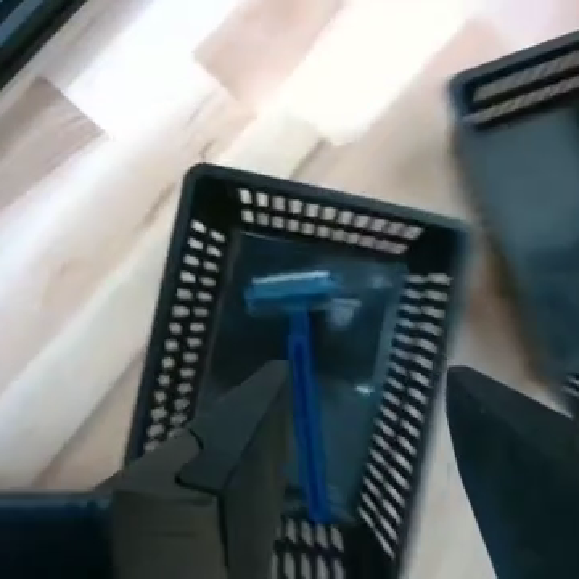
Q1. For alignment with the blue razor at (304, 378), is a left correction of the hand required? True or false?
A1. true

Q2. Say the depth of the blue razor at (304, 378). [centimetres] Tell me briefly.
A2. The blue razor at (304, 378) sits about 24.8 cm away.

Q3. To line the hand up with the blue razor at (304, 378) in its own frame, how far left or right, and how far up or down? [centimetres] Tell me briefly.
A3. The gripper should go 1.9 cm left and 6.7 cm down.

